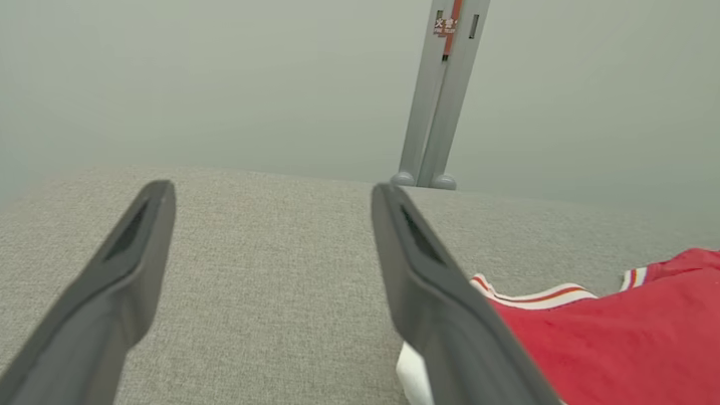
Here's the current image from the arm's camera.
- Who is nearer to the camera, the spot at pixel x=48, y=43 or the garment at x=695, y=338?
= garment at x=695, y=338
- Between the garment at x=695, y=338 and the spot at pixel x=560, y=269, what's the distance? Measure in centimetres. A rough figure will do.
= 12
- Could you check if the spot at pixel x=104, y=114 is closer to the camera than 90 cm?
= Yes.
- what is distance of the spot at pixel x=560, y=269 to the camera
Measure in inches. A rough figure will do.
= 16
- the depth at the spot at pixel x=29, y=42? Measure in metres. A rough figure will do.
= 0.66
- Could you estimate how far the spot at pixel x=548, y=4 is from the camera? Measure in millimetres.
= 743
